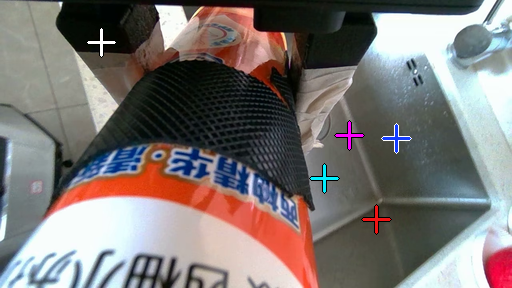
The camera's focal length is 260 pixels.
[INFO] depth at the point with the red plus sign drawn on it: 52.4 centimetres
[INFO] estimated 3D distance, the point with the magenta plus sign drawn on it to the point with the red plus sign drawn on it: 19.0 centimetres
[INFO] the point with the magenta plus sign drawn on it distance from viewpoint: 59.8 centimetres
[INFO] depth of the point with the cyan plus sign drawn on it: 55.3 centimetres
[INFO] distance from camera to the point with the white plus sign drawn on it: 8.0 centimetres
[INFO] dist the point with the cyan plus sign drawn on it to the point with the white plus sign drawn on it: 52.3 centimetres
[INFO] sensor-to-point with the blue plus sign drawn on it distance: 52.4 centimetres
